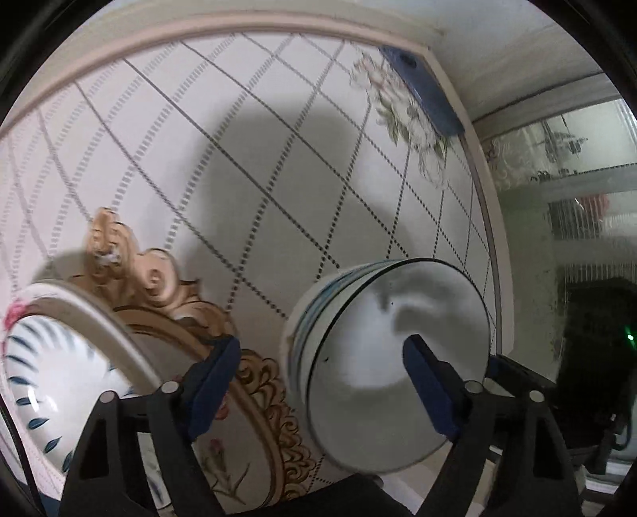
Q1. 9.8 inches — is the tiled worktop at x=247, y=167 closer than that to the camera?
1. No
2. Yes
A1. 2.

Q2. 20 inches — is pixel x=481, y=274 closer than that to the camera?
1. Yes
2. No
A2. 1.

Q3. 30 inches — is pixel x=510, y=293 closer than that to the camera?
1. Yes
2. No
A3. 1.

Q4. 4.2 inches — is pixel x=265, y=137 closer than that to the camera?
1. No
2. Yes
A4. 1.

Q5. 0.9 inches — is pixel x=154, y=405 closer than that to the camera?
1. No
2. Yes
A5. 1.

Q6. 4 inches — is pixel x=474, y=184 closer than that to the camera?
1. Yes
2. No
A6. 2.

